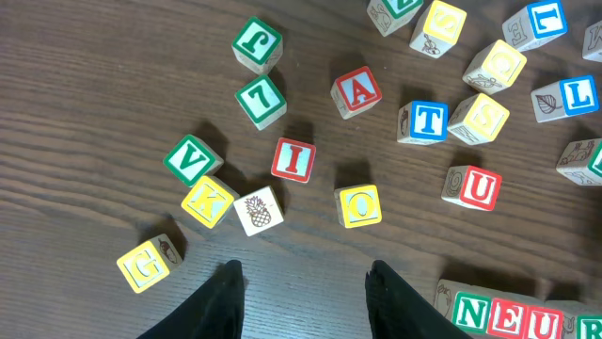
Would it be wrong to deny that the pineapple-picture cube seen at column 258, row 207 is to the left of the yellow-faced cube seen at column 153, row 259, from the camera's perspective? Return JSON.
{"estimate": "no"}
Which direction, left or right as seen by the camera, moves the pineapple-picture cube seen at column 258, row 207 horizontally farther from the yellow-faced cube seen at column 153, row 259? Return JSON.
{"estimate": "right"}
